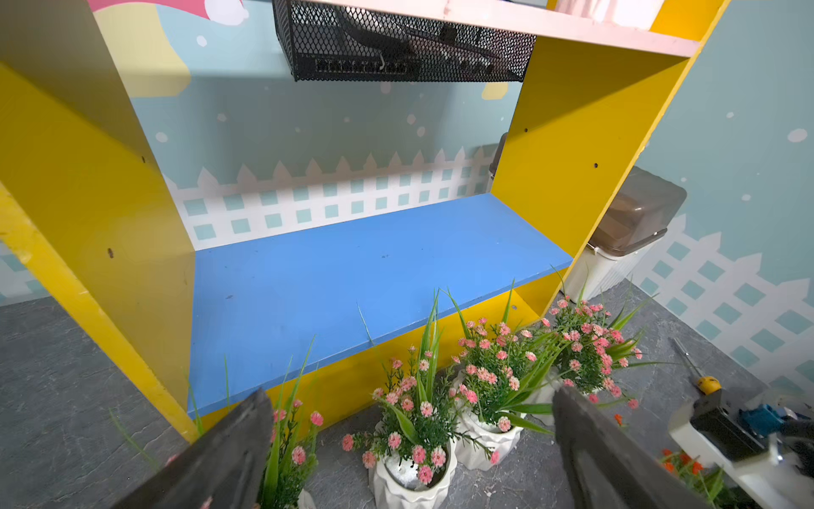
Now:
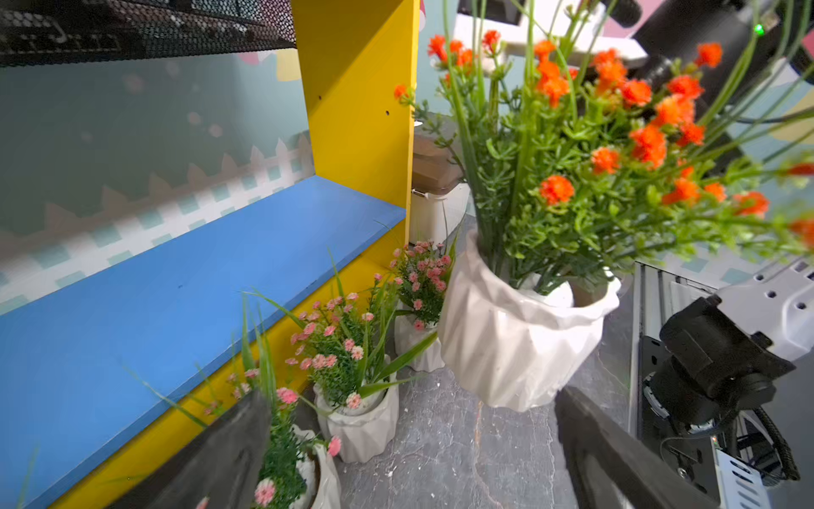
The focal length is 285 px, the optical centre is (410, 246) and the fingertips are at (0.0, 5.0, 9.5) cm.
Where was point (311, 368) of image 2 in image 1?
[475, 376]
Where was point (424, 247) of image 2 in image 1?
[593, 311]
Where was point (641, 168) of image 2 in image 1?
out of view
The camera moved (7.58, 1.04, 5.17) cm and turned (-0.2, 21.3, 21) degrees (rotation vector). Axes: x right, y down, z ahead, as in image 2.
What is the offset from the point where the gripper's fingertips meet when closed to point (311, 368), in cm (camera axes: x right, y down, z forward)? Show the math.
Match in image 1: (475, 376)
Lens distortion: small
With the camera's turn undone = (475, 376) rotated by (0.2, -21.3, -21) degrees = (410, 358)
Shift in x = 410 - 311 = 99 px
Pixels from centre = 410 - 410 = 0 px
Depth = (focal length · move right - pixels from centre · move ahead) / shift = (285 · 7.58 - 0 · 5.17) / 99 = (2160.3 - 0) / 99 = 2160.3 / 99 = 21.8 cm
Right of the camera ≈ -7.6 cm
Down from the camera ≈ 8.8 cm
From the fingertips = (right, down, depth) - fingertips = (-7.6, 8.8, 21.8) - (0.0, 5.0, 9.5) = (-7.6, 3.8, 12.3) cm
Would closing now pinch that exact spot? no
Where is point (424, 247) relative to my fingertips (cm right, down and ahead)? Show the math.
Match in image 1: (593, 311)
Lens distortion: small
With the camera's turn undone = (593, 311) rotated by (0.2, -21.3, -21) degrees = (478, 258)
Shift in x = 478 - 424 = 54 px
Pixels from centre = 478 - 410 = 68 px
Depth = (focal length · move right - pixels from centre · move ahead) / shift = (285 · 7.58 - 68 · 5.17) / 54 = (2160.3 - 351.56) / 54 = 1808.74 / 54 = 33.5 cm
Right of the camera = (x - centre x) · depth / focal length = (424 - 410) · 33.5 / 285 = 1.6 cm
Down from the camera = (y - centre y) · depth / focal length = (247 - 246) · 33.5 / 285 = 0.1 cm
From the fingertips = (right, down, depth) - fingertips = (1.6, 0.1, 33.5) - (0.0, 5.0, 9.5) = (1.6, -4.9, 24.0) cm
Would closing now pinch that exact spot? no
